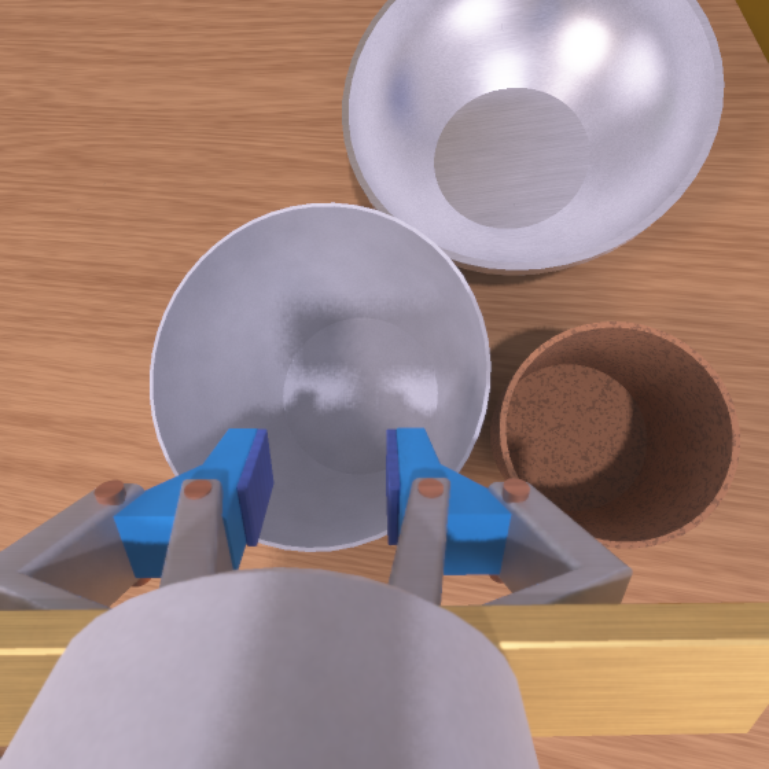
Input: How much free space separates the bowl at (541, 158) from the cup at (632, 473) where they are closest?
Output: 25 millimetres
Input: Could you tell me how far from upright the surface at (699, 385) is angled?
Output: 0°
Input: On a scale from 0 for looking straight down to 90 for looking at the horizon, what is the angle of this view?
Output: 11°
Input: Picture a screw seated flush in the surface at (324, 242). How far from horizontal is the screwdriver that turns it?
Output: 7°
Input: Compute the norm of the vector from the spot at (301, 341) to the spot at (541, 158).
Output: 128 millimetres
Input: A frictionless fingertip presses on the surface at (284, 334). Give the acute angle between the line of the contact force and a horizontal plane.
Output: 24°
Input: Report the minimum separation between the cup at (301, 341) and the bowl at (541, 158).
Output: 9 millimetres
